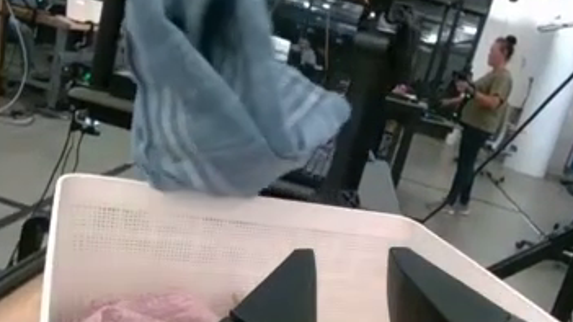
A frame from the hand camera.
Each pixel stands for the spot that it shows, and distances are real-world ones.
As the crow flies, the spot at [71, 13] to the spot at [257, 280] is 531.0 centimetres.
distance from the spot at [242, 36] to the spot at [408, 280] is roughly 38.4 centimetres
The actual distance between the spot at [7, 281] and the spot at [193, 49] is close to 40.5 centimetres.
The spot at [242, 36] lies at roughly 44.7 centimetres from the camera.
The scene depth at the spot at [257, 280] is 53.0 centimetres.
Of the spot at [56, 7] and the spot at [7, 281], the one sitting further away is the spot at [56, 7].
The spot at [408, 280] is at a depth of 8.8 centimetres.
